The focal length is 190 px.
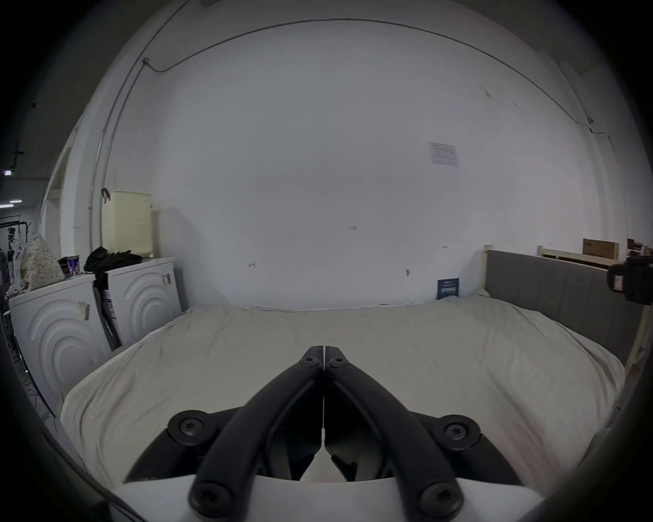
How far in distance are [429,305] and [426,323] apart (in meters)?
0.25

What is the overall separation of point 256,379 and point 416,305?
0.94 meters

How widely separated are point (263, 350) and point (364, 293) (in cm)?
71.1

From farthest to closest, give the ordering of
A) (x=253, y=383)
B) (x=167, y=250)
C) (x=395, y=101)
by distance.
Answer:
(x=167, y=250)
(x=395, y=101)
(x=253, y=383)

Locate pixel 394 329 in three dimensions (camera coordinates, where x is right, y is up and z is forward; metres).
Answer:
(0.295, -0.296, 0.783)

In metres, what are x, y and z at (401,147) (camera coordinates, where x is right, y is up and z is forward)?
(0.480, 0.734, 1.043)

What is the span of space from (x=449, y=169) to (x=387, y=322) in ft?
3.54

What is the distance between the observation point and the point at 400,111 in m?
1.00

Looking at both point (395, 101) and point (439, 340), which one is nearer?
point (439, 340)

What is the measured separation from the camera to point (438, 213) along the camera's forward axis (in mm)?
1090

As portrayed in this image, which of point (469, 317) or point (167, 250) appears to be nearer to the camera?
point (469, 317)

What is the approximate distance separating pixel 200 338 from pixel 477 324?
1237 mm

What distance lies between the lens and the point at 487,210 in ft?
3.48

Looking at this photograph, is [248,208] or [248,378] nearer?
[248,378]

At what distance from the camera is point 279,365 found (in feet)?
1.85

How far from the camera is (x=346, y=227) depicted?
3.697ft

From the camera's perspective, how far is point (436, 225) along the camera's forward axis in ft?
3.61

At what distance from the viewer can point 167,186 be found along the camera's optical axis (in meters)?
1.14

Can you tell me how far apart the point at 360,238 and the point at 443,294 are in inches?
27.10

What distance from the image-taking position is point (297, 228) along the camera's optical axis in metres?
1.14

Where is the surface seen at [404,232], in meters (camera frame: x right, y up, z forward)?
(0.477, 0.181, 1.116)

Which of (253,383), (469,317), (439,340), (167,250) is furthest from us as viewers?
(167,250)

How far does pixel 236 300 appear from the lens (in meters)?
1.22
